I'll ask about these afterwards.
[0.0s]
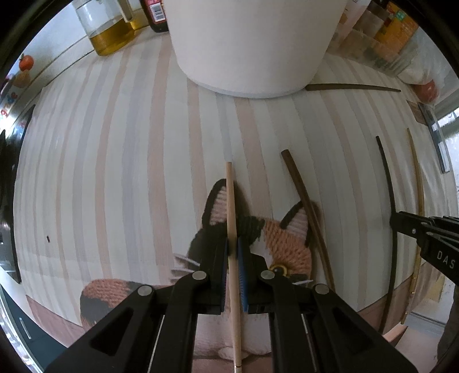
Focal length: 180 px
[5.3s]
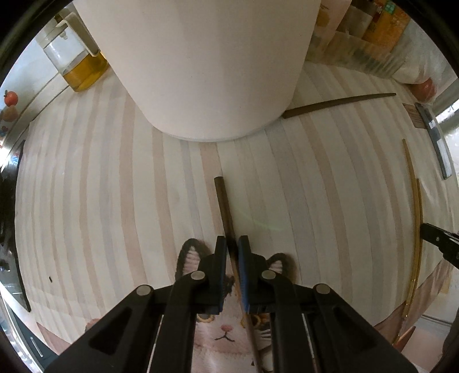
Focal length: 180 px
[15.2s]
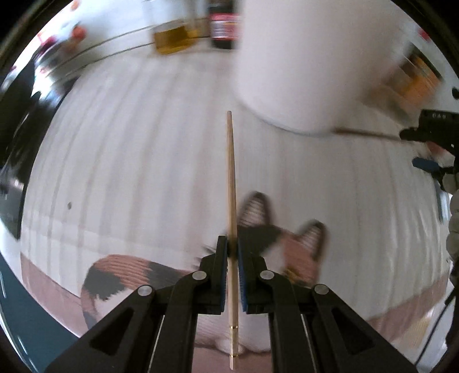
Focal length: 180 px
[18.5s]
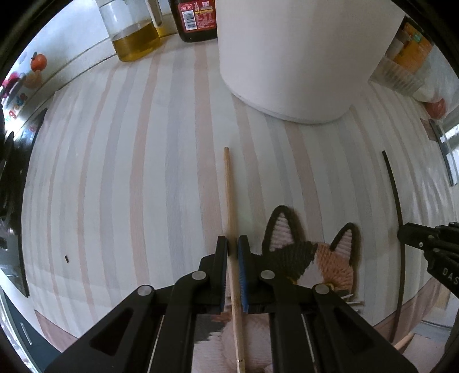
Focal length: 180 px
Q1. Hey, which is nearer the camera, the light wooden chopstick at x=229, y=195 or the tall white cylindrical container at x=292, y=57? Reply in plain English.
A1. Should be the tall white cylindrical container.

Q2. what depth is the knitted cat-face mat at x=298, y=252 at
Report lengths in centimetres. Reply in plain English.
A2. Maybe 12.4 centimetres.

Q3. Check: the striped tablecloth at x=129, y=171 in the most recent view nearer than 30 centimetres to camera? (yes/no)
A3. yes

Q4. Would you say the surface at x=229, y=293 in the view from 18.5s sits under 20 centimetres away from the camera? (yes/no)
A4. yes

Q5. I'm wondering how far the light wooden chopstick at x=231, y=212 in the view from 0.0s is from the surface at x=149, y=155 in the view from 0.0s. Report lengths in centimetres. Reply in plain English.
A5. Estimated: 8.6 centimetres.

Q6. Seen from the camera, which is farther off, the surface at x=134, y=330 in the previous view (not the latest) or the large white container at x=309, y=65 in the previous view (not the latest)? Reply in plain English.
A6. My answer is the large white container at x=309, y=65 in the previous view (not the latest).

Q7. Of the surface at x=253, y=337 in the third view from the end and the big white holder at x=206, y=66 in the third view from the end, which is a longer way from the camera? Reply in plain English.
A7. I'd go with the surface at x=253, y=337 in the third view from the end.

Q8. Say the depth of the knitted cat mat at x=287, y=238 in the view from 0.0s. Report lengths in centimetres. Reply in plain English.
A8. Maybe 12.8 centimetres.

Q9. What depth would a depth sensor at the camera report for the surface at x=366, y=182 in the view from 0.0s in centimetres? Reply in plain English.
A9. Somewhere near 13.5 centimetres.

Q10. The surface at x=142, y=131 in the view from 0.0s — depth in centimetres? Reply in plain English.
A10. I'd estimate 14.1 centimetres.

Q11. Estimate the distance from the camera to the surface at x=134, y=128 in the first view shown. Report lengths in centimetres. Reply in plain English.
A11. Its depth is about 14.2 centimetres.

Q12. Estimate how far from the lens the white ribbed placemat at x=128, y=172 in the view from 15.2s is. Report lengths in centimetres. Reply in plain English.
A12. The depth is 18.5 centimetres.

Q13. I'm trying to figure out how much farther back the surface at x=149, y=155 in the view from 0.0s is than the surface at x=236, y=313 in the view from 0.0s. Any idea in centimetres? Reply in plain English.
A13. Approximately 2.6 centimetres.

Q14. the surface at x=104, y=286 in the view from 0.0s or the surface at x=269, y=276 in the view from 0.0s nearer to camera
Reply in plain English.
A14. It looks like the surface at x=269, y=276 in the view from 0.0s is nearer.

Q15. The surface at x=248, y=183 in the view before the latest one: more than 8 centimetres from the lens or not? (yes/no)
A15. yes

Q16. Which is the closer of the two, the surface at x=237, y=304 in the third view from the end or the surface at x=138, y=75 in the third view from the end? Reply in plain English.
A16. the surface at x=138, y=75 in the third view from the end

